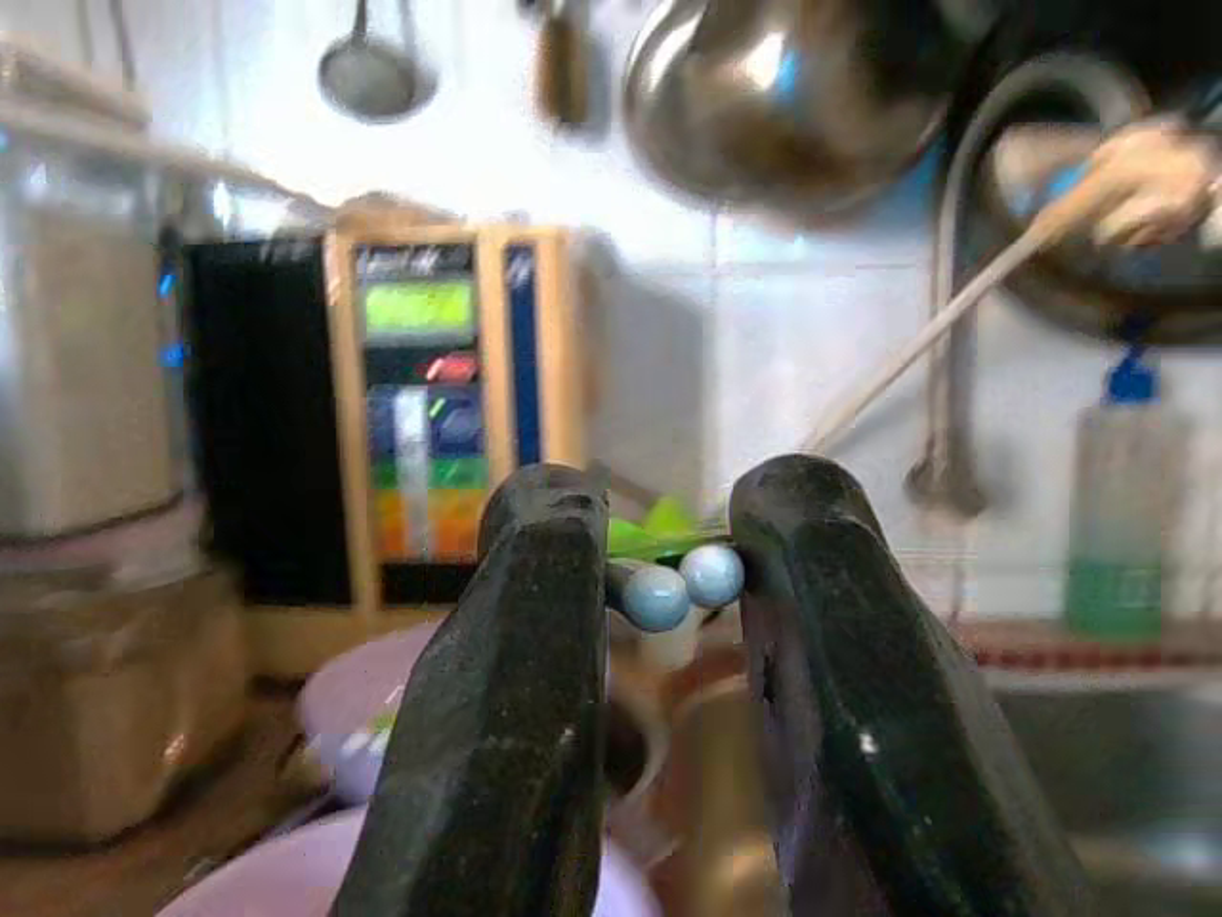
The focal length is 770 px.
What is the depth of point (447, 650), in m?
0.07
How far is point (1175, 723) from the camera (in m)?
0.51
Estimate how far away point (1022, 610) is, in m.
0.60
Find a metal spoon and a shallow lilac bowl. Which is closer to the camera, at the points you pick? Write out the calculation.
Metal spoon: pixel (367, 77), depth ≈ 58.3 cm
Shallow lilac bowl: pixel (291, 877), depth ≈ 25.2 cm
Depths: 25.2 < 58.3
Closer to the camera: shallow lilac bowl
